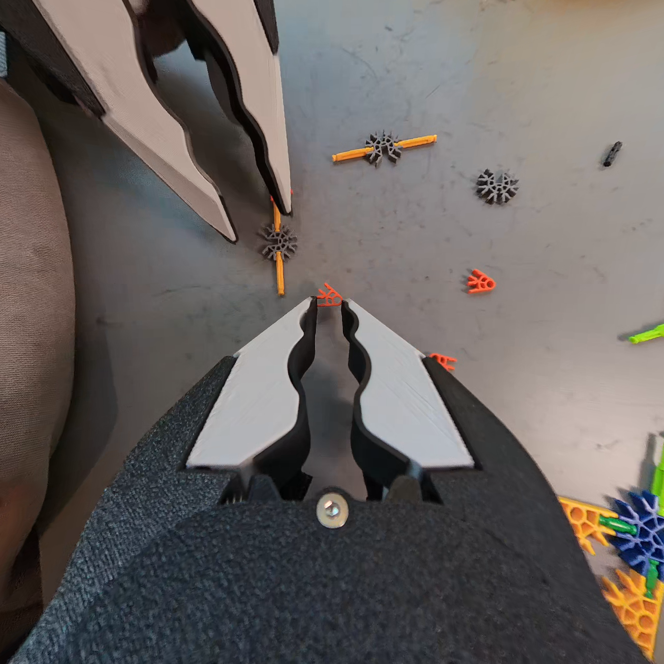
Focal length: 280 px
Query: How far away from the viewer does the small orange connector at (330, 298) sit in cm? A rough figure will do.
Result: 16 centimetres
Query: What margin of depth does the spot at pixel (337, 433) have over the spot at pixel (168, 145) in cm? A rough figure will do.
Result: 4 centimetres
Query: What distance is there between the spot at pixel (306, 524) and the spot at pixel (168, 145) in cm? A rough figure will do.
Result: 14 centimetres
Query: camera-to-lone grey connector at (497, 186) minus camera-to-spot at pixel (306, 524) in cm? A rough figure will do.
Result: 11 centimetres
